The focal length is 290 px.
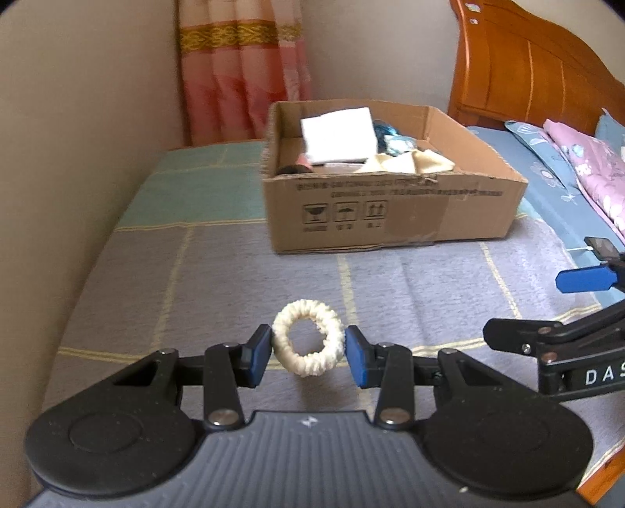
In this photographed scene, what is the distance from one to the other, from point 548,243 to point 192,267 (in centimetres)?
39.3

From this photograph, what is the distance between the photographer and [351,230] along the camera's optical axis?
0.790 feet

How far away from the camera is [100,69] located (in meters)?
0.237

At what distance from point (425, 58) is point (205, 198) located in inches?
42.84

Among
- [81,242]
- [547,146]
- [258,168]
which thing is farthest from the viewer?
[547,146]

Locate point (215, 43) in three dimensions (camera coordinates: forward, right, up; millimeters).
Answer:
(487, -210, 485)

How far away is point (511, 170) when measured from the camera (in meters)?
0.235

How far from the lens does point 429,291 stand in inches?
8.90

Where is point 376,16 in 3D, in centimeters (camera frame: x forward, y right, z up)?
(75.8, 24.5, 89.6)

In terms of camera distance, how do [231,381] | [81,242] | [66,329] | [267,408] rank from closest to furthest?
[231,381]
[267,408]
[66,329]
[81,242]

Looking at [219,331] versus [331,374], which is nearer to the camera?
[331,374]

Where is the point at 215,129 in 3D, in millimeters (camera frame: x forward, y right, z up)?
(628, -228, 320)

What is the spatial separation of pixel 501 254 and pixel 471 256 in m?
0.041

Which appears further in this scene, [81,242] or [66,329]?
[81,242]

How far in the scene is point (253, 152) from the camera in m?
0.399

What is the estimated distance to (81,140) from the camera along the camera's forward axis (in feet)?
0.762

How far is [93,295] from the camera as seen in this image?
21.7 centimetres

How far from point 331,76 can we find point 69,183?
989 millimetres

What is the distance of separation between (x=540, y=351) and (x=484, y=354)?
10.7 centimetres

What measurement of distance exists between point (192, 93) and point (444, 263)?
638 millimetres

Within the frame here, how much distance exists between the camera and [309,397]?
0.549 feet

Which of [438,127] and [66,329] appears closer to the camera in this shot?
[66,329]

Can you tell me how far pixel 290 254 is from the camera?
0.253 m
